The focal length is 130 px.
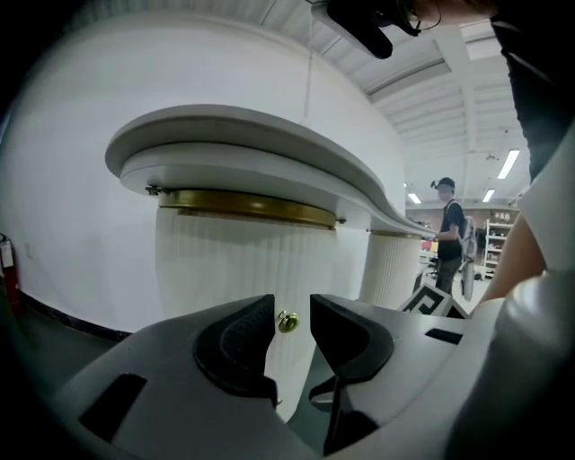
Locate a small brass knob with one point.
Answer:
(288,321)

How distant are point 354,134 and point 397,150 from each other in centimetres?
116.4

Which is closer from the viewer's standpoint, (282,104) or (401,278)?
(401,278)

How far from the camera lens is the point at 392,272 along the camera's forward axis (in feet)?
1.87

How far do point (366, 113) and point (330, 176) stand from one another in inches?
69.33

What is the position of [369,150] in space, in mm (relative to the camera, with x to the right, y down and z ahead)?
(781, -762, 1094)

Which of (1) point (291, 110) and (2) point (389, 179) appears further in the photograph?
(2) point (389, 179)

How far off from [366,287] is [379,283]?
8.2 cm

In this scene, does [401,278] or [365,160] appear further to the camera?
[365,160]

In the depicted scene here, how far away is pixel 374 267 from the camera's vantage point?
2.082 ft

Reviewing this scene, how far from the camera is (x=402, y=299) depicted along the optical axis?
0.56 meters

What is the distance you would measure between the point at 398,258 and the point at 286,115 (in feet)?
3.29

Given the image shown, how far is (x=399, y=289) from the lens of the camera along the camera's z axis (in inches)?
22.09

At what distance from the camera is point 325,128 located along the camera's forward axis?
32.27 inches

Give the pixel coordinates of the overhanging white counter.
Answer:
(252,135)

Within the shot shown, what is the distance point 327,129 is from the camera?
82.9 centimetres

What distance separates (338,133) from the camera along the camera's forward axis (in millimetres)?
881

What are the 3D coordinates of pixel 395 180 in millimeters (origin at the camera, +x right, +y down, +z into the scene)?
(1356, -621, 1410)

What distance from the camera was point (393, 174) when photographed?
137.7cm
